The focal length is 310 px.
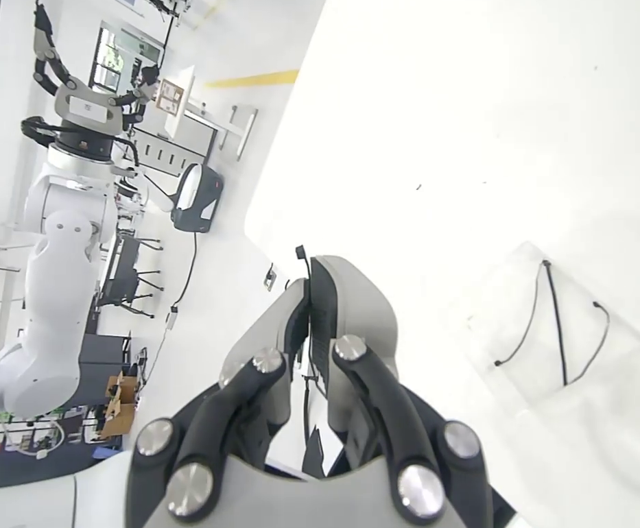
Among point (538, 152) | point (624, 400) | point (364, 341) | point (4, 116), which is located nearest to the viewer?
point (364, 341)

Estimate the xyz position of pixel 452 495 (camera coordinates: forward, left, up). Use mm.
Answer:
(59, -26, -46)

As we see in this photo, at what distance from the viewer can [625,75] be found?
23.8 cm

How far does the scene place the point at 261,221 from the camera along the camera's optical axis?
68.6 centimetres

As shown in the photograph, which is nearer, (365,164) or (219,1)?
(365,164)

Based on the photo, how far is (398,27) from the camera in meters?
0.458

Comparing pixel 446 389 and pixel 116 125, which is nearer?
pixel 446 389

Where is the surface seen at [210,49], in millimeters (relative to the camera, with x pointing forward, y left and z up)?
(4379, 1562, 3029)

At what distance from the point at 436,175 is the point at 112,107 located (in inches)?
16.59

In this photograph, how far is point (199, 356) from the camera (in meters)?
2.716

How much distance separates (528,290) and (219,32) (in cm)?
524.5

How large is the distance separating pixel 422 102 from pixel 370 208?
14.2 centimetres

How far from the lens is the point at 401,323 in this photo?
0.346m

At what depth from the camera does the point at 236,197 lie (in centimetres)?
274.3

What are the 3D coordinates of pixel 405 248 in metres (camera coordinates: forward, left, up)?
(0.366, -0.100, 0.017)

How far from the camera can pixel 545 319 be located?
244 mm

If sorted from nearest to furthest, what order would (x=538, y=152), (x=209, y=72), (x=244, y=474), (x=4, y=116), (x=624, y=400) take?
1. (x=244, y=474)
2. (x=624, y=400)
3. (x=538, y=152)
4. (x=209, y=72)
5. (x=4, y=116)

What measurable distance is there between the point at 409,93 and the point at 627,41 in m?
0.214

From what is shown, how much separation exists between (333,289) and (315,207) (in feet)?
1.435

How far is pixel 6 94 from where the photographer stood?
5.249m

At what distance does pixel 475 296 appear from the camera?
0.950 ft

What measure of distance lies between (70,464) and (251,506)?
5.796 metres

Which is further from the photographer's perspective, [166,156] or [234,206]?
[166,156]
